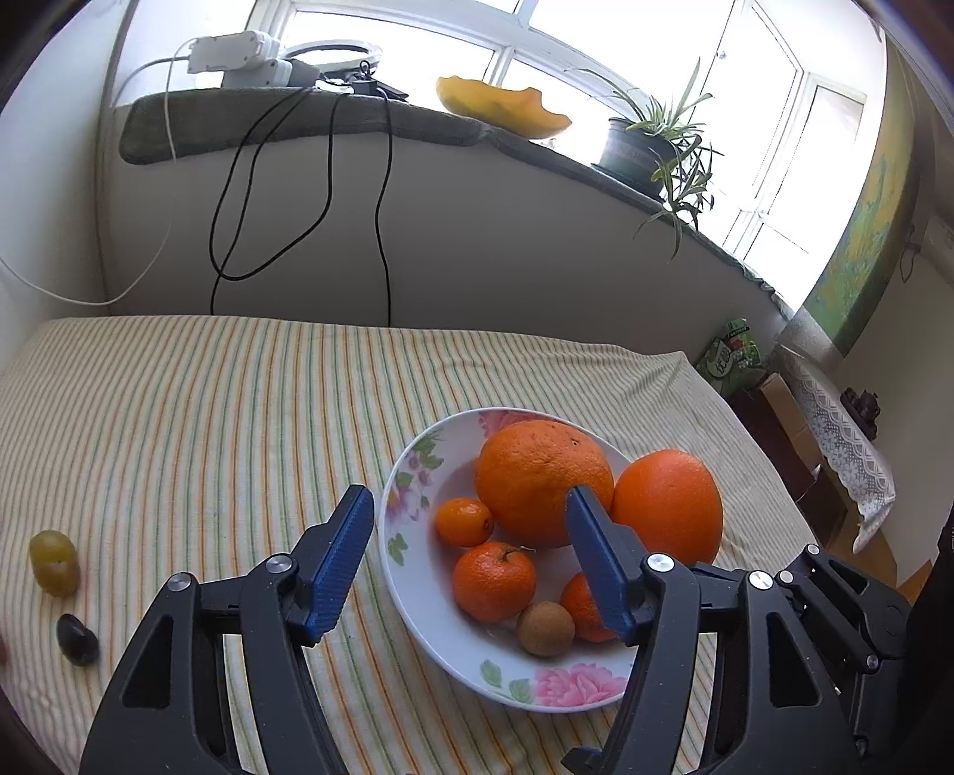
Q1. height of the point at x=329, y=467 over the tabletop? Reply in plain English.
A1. Its height is 0.0 cm.

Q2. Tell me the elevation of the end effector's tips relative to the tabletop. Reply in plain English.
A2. The tips are 6.7 cm up.

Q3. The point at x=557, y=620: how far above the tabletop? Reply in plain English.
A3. Its height is 3.3 cm.

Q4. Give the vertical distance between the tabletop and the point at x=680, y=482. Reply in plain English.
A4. Its height is 8.0 cm.

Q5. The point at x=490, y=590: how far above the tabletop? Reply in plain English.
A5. It's 3.5 cm up.

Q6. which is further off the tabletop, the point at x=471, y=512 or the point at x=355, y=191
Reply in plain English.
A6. It's the point at x=355, y=191.

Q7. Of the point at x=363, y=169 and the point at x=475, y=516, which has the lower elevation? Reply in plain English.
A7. The point at x=475, y=516 is lower.

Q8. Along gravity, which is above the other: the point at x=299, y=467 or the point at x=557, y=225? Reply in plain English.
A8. It's the point at x=557, y=225.

